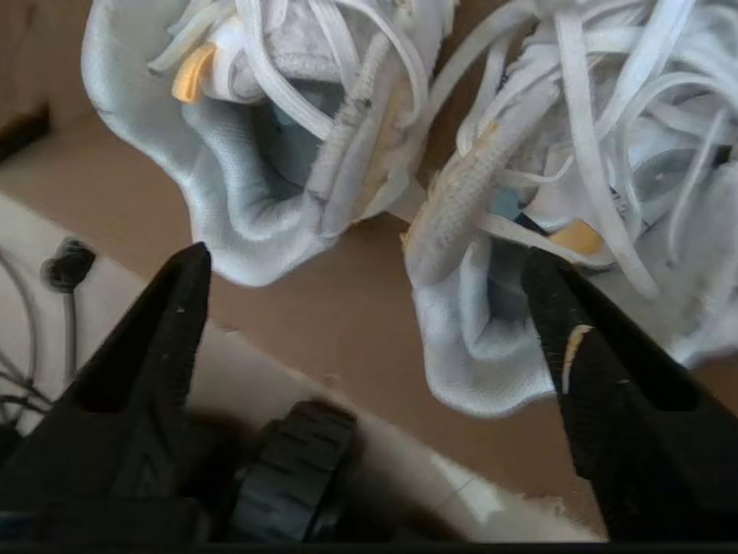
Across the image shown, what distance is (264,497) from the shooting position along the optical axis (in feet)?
1.141

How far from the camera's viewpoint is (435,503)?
0.456 meters

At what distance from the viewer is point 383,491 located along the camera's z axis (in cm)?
46.9

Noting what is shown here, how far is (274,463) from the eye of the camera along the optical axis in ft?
1.190
